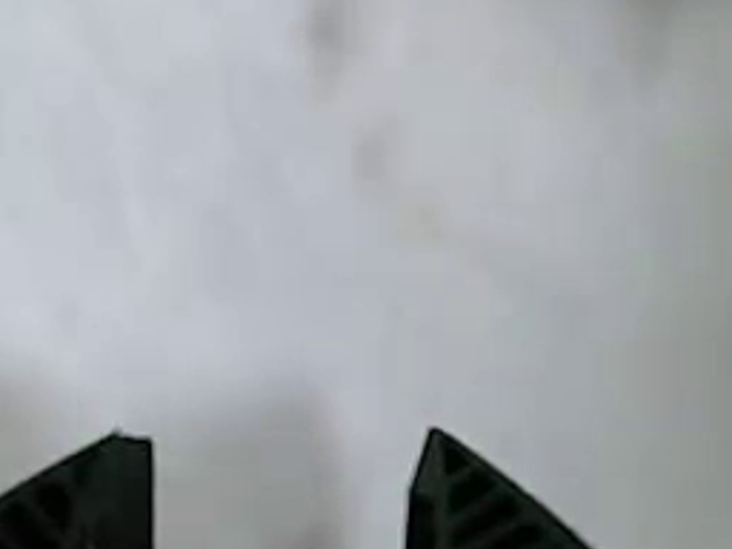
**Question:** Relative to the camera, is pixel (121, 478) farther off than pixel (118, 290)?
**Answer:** No.

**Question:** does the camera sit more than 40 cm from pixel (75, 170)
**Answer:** No.

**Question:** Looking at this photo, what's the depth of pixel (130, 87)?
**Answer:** ~14.8 cm.

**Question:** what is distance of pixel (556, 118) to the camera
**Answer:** ~14.8 cm.

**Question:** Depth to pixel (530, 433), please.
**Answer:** ~14.3 cm.

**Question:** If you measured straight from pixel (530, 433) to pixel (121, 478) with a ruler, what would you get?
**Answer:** ~4.6 cm.

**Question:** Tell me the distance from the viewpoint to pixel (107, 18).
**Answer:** ~15.0 cm.

